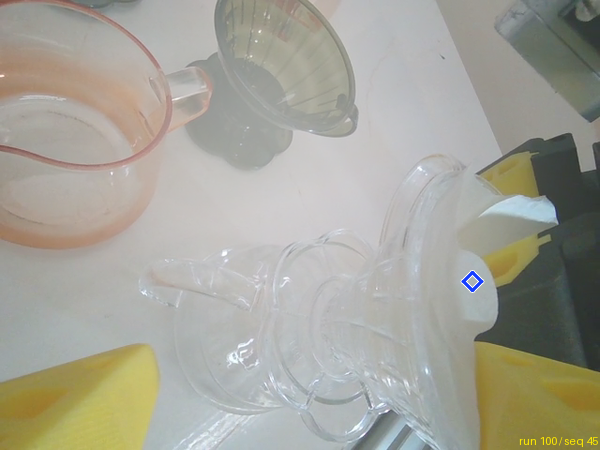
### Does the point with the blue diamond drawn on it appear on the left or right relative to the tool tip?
right

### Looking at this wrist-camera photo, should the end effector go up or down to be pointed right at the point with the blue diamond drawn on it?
up

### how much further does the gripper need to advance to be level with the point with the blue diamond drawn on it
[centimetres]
around 0.7 cm

